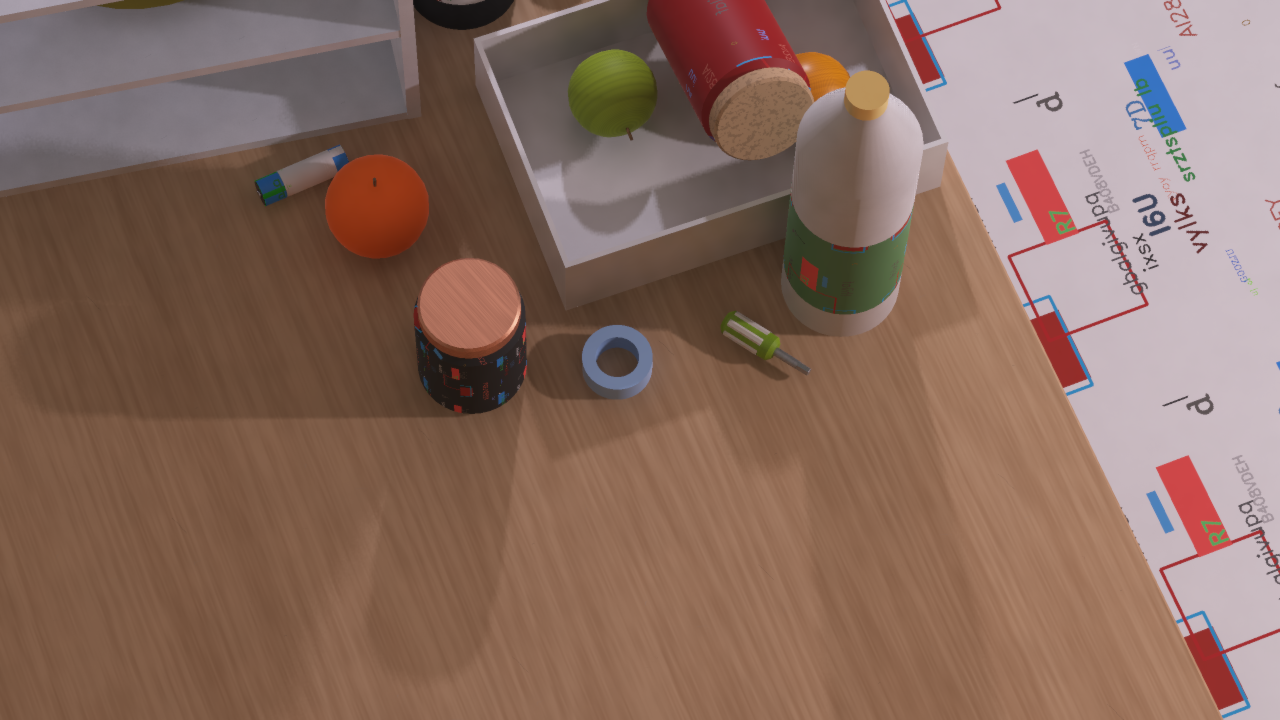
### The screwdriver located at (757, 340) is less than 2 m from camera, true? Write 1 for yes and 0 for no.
0

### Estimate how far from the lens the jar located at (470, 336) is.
2.91 m.

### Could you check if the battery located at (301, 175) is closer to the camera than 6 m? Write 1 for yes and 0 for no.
1

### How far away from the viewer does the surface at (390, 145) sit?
3.10 m.

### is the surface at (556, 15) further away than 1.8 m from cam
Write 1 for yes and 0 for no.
1

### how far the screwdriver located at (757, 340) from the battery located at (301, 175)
0.36 m.

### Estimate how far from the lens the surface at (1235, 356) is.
3.71 m.

